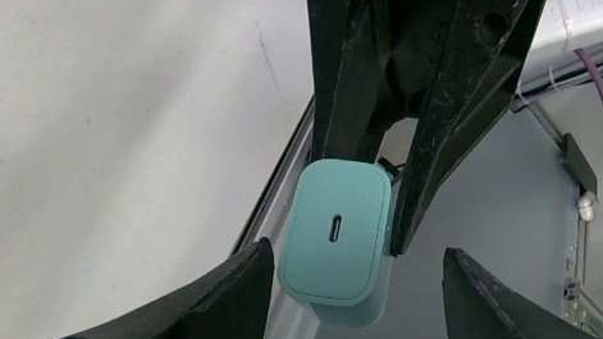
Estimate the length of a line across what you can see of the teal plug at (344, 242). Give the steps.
Physical size ≈ 2.8 cm
Edge pixels: (287, 236), (387, 248)
Size in pixels = √((387 − 287)² + (248 − 236)²) = 101 px
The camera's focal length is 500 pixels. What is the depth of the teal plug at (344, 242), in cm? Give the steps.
Depth = focal length × physical size / size in pixels = 500 × 2.8 / 101 = 13.9 cm
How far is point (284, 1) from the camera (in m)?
0.511
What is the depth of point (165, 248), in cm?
36.4
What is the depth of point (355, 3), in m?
0.147
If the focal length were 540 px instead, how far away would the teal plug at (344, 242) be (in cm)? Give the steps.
Depth = focal length × physical size / size in pixels = 540 × 2.8 / 101 = 15.0 cm
